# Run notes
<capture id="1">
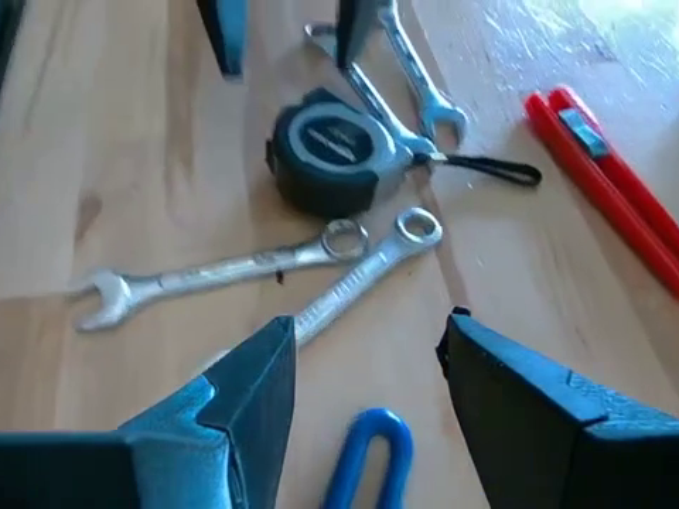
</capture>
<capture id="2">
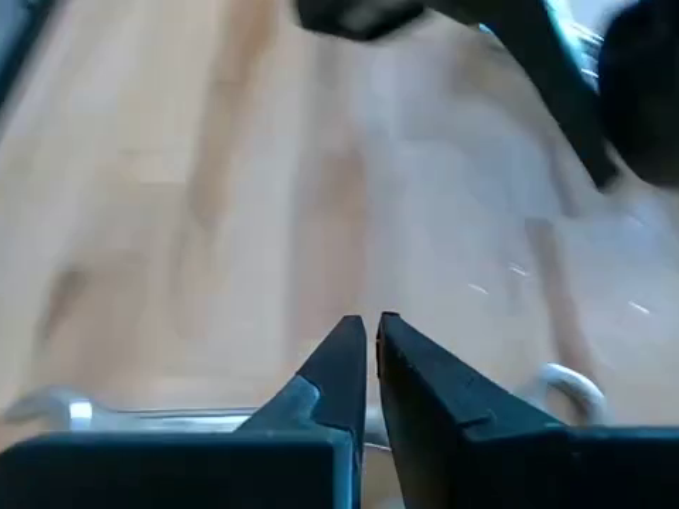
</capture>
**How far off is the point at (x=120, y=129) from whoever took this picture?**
8.2 inches

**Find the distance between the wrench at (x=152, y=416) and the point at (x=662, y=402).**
6.2 inches

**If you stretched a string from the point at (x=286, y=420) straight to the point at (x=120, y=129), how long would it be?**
7.6 inches

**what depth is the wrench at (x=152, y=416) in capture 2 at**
5.6 inches

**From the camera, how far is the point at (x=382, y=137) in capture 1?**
9.0 inches

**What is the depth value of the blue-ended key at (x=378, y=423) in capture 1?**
7.2 inches

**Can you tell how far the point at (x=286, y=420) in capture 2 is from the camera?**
2.3 inches

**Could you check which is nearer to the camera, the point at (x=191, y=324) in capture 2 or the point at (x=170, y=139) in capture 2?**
the point at (x=191, y=324) in capture 2

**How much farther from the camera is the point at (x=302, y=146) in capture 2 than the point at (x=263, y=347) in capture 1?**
4.5 inches

